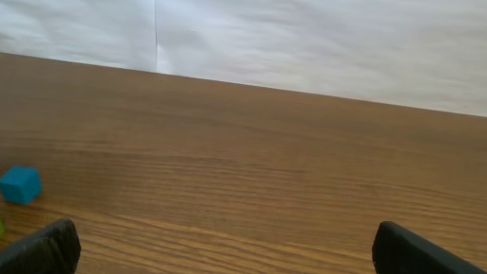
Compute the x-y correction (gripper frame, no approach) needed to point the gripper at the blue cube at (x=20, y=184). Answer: You'd move 21.1 centimetres to the left and 11.3 centimetres down.
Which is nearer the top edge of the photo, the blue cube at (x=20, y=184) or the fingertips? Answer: The blue cube at (x=20, y=184) is nearer the top of the photo than the fingertips.
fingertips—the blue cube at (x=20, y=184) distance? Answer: Distance is 29.7 centimetres.
